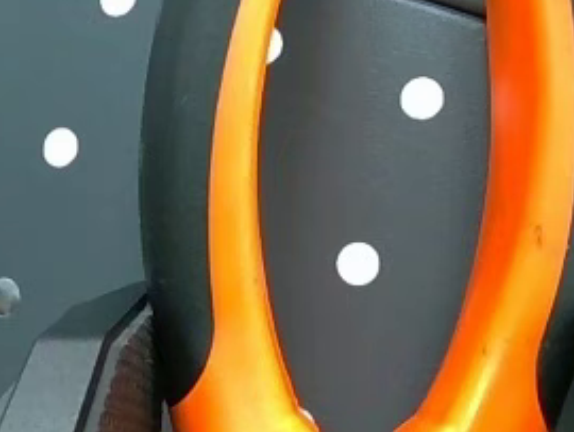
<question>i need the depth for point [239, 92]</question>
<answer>9.1 cm</answer>
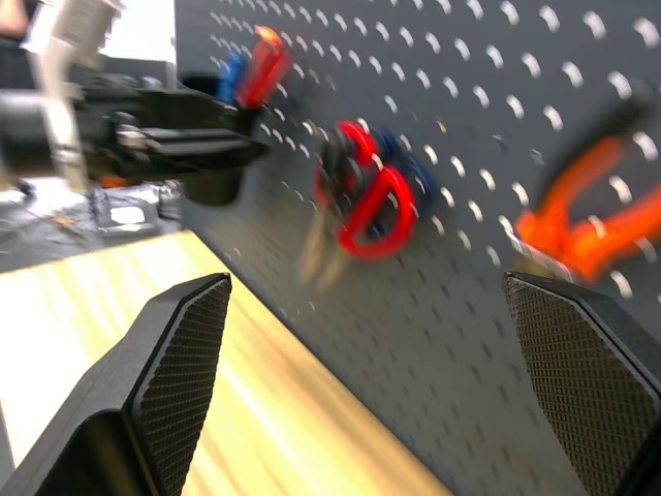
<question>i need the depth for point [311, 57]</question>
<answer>33.4 cm</answer>
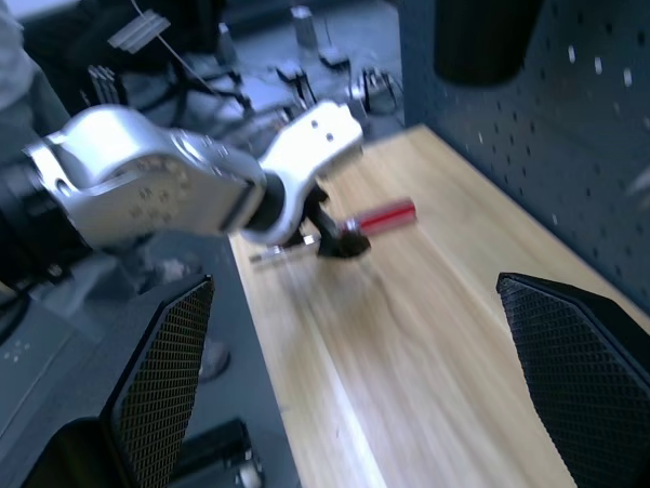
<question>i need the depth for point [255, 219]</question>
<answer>30.6 cm</answer>
